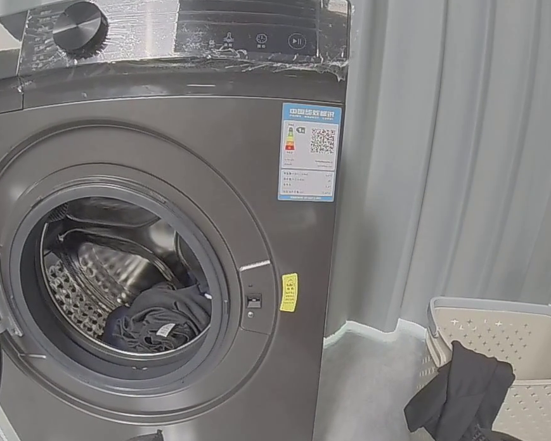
The straight-line distance between the black garment located at (464, 395) and the grey washing machine located at (236, 318) is 15.2 in.
The black garment located at (464, 395) appears at a camera distance of 16.9 in.
The straight-line distance between pixel (59, 240) and pixel (141, 71) is 21.0 in.
